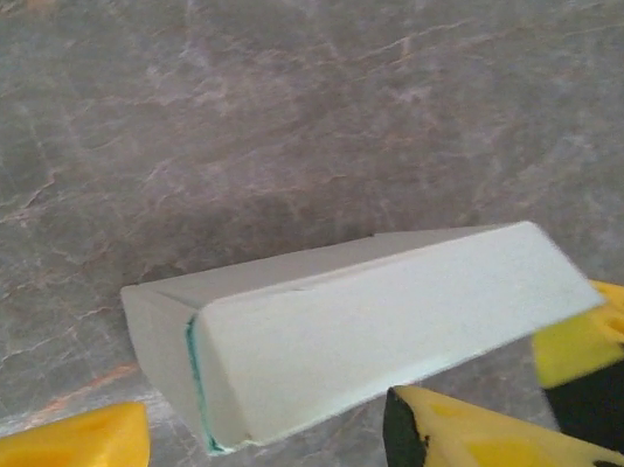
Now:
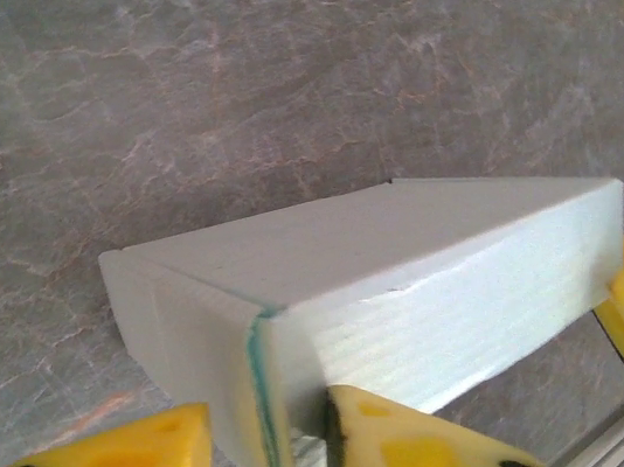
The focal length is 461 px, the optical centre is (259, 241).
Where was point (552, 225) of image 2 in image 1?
[458, 253]
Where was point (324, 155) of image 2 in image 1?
[313, 186]
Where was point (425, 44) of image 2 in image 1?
[414, 96]
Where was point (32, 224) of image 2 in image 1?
[72, 225]
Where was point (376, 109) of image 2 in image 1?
[364, 149]
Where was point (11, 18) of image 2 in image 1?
[70, 75]
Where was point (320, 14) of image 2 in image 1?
[316, 71]
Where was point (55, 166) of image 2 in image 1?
[92, 183]
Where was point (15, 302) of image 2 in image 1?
[55, 282]
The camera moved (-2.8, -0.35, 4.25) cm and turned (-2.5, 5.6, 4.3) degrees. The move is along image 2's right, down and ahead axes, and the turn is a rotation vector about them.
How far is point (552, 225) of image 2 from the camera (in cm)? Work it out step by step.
Same point in image 1: (458, 253)
Lens distortion: small
Without the rotation = (458, 253) rotated by (2.5, -5.6, -4.3) degrees = (406, 220)
Parallax in x = 406 - 552 = -146 px
Pixels from centre = 406 - 259 = 147 px
Depth = (focal length * move right - pixels from centre * move ahead) / parallax = (461 * (-2.8) - 147 * 4.25) / (-146) = (-1290.8 - 624.75) / (-146) = -1915.55 / (-146) = 13.1 cm
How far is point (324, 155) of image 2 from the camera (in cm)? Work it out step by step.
Same point in image 1: (313, 186)
Lens distortion: small
Without the rotation = (313, 186) rotated by (2.5, -5.6, -4.3) degrees = (263, 164)
Parallax in x = 263 - 324 = -61 px
Pixels from centre = 263 - 259 = 4 px
Depth = (focal length * move right - pixels from centre * move ahead) / parallax = (461 * (-2.8) - 4 * 4.25) / (-61) = (-1290.8 - 17) / (-61) = -1307.8 / (-61) = 21.4 cm
